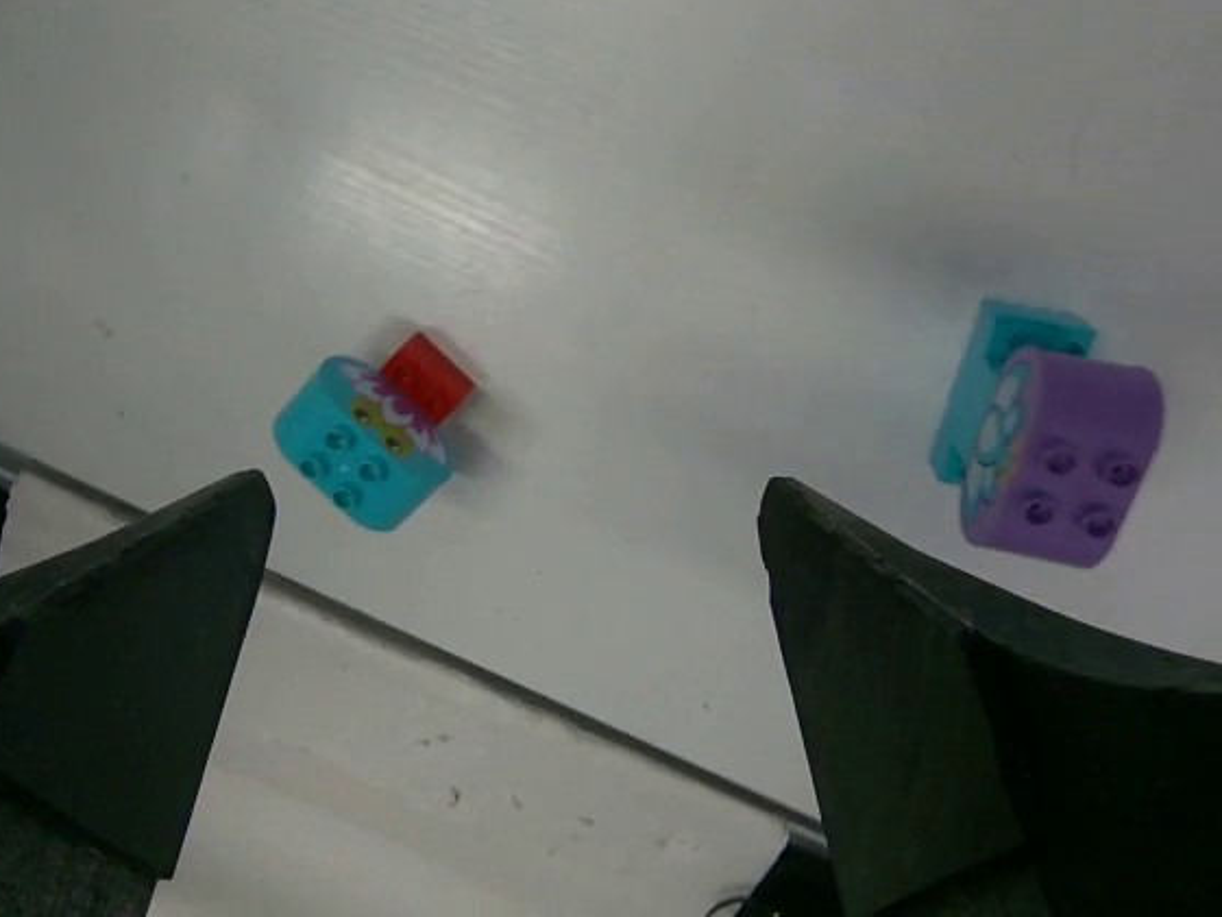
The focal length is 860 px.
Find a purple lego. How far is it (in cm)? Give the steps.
Pixel: (1074, 425)
Opposite edges: (1039, 555), (1084, 360)
Apparent span = sqrt((1084 - 1039)^2 + (555 - 360)^2) = 200 px
Real span: about 5.7 cm
Depth = focal length * real span / apparent span = 860 * 5.7 / 200 = 24.5 cm
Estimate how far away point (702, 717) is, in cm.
38.0
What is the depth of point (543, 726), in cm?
39.6
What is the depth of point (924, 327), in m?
0.300
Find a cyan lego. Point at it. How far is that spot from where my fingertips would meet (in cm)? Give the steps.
Where the fingertips would meet: pixel (510, 496), depth: about 14.9 cm
Cyan lego: pixel (353, 436), depth: about 30.0 cm
Forward = object depth - fingertip depth = 30.0 - 14.9 = 15.1 cm
Right of the fingertips: about -6.1 cm
Down from the fingertips: about -0.2 cm
Distance = sqrt(forward^2 + right^2 + down^2) = sqrt(15.1^2 + (-6.1)^2 + (-0.2)^2) = 16.3 cm
